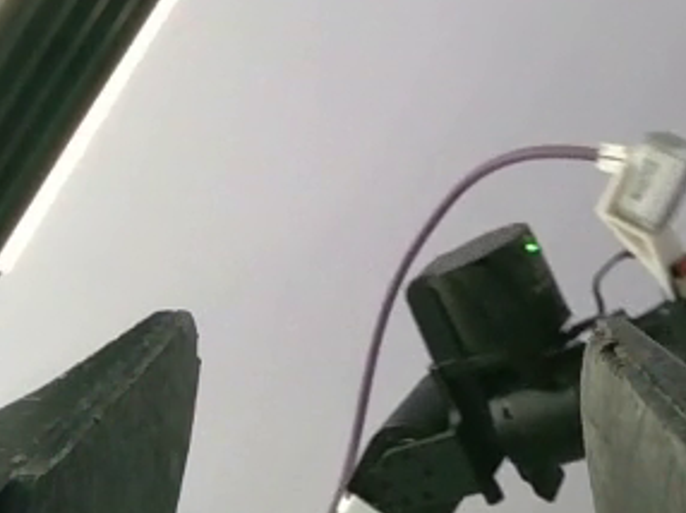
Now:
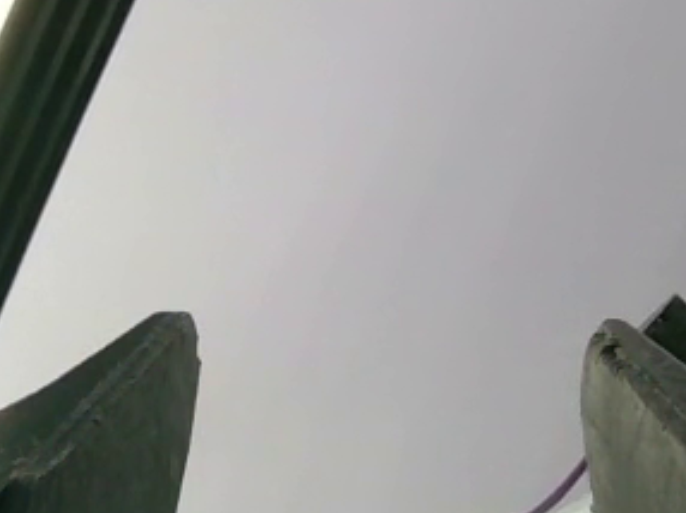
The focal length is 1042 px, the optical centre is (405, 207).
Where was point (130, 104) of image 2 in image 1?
[194, 38]
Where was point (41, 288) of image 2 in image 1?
[74, 213]
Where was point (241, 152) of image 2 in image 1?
[302, 103]
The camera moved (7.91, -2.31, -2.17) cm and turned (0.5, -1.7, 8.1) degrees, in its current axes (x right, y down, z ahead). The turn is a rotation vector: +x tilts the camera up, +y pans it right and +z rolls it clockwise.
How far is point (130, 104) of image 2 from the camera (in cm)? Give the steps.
Match in image 1: (194, 38)
Lens distortion: small
With the camera's turn undone = (194, 38) rotated by (-0.5, 1.7, -8.1) degrees = (205, 77)
Shift in x = 205 - 130 = 75 px
Pixels from centre = 205 - 405 = -200 px
Depth = (focal length * move right - pixels from centre * move ahead) / shift = (1042 * 7.91 - (-200) * (-2.17)) / 75 = (8242.22 - 434) / 75 = 7808.22 / 75 = 104.1 cm
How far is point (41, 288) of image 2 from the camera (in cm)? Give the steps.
Match in image 1: (74, 213)
Lens distortion: small
With the camera's turn undone = (74, 213) rotated by (-0.5, 1.7, -8.1) degrees = (112, 266)
Shift in x = 112 - 41 = 71 px
Pixels from centre = 112 - 405 = -293 px
Depth = (focal length * move right - pixels from centre * move ahead) / shift = (1042 * 7.91 - (-293) * (-2.17)) / 71 = (8242.22 - 635.81) / 71 = 7606.41 / 71 = 107.1 cm
